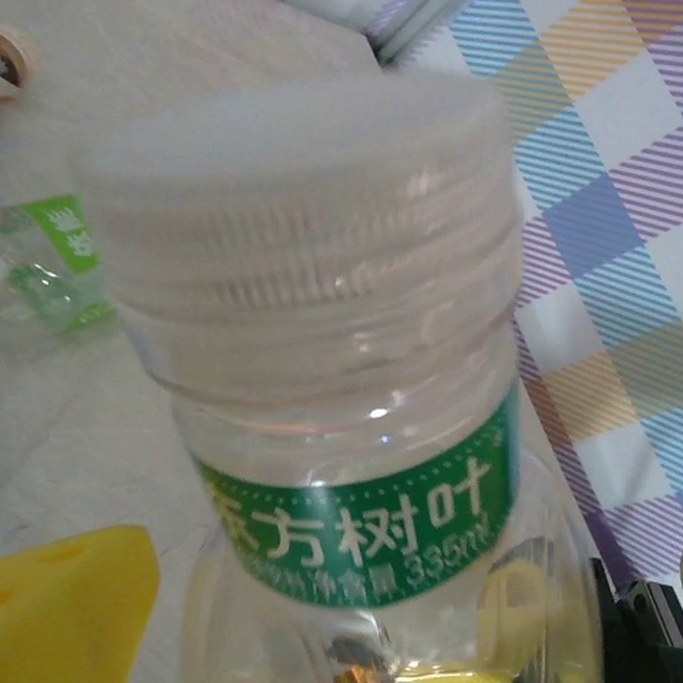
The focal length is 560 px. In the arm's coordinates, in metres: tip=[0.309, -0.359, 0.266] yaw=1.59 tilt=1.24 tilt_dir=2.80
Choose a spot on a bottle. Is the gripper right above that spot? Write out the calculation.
Bottle: at (34, 278)
Going straight down, the gripper lands at: (2, 673)
Offset right in the picture ≈ -0.059 m (measured in the arm's xy plane; from this camera angle, the point appears right of the landing spot)
Offset up in the picture ≈ 0.146 m
Picture right, in the arm's axes = (cos(yaw), sin(yaw)) = (cos(1.59), sin(1.59)) = (-0.019, 1.000)
Picture up, in the arm's axes = (-sin(yaw), cos(yaw)) = (-1.000, -0.019)
Move = offset right * picture right + offset up * picture up = -0.059 * (-0.019, 1.000) + 0.146 * (-1.000, -0.019) = (-0.145, -0.062) m
Target = tip + move = (0.309, -0.359) + (-0.145, -0.062) = (0.164, -0.421) m
Distance to move = sqrt((-0.145)^2 + (-0.062)^2) = 0.158 m
Lined up (within 0.02 m)? 0.158 >= 0.02, so no
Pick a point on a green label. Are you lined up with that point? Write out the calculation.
Green label: at (57, 214)
Going straight down, the gripper lands at: (2, 673)
Offset right in the picture ≈ -0.064 m (measured in the arm's xy plane; from this camera angle, the point appears right of the landing spot)
Offset up in the picture ≈ 0.181 m
Picture right, in the arm's axes = (cos(yaw), sin(yaw)) = (cos(1.59), sin(1.59)) = (-0.019, 1.000)
Picture up, in the arm's axes = (-sin(yaw), cos(yaw)) = (-1.000, -0.019)
Move = offset right * picture right + offset up * picture up = -0.064 * (-0.019, 1.000) + 0.181 * (-1.000, -0.019) = (-0.180, -0.067) m
Target = tip + move = (0.309, -0.359) + (-0.180, -0.067) = (0.129, -0.426) m
Distance to move = sqrt((-0.180)^2 + (-0.067)^2) = 0.192 m
Lined up (within 0.02 m)? 0.192 >= 0.02, so no
